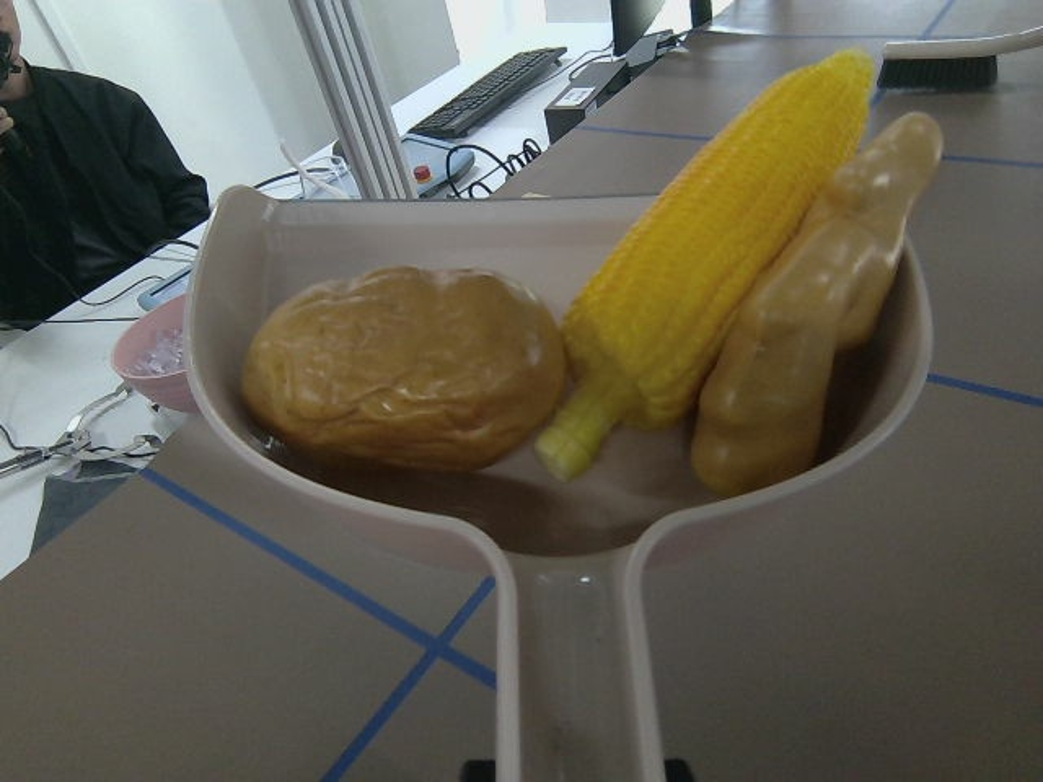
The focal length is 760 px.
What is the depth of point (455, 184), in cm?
130.5
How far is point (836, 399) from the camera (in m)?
0.207
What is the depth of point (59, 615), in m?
0.625
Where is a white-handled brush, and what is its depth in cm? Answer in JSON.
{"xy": [954, 64], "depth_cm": 100.9}
